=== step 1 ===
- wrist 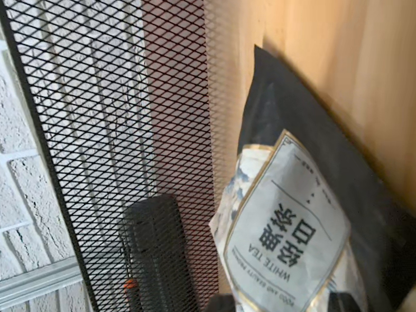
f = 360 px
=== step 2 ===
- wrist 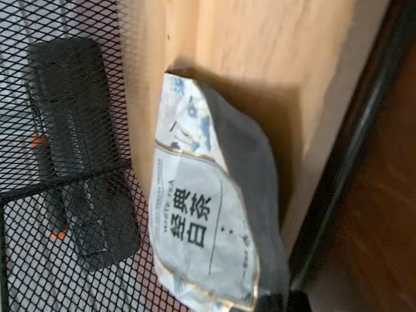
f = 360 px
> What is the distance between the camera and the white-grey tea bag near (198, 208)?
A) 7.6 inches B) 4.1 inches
B
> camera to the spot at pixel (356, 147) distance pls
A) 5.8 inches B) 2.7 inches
B
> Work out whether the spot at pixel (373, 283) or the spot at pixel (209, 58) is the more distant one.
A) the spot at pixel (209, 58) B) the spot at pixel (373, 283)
A
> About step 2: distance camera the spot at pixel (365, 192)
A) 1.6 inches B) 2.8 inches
B
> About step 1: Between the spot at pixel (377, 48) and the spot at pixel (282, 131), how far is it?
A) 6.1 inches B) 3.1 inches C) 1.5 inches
C
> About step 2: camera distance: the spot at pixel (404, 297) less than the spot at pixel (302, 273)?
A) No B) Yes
B
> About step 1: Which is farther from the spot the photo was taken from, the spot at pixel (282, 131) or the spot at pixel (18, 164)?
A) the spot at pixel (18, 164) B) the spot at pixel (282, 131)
A
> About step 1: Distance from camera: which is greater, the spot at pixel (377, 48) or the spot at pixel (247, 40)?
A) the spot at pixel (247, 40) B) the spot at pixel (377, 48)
A
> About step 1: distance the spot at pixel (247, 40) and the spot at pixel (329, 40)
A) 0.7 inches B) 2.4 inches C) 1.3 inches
B
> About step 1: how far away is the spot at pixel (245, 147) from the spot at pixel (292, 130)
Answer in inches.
0.8 inches
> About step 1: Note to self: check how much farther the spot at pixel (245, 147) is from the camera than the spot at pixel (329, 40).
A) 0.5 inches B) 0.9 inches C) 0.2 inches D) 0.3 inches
B
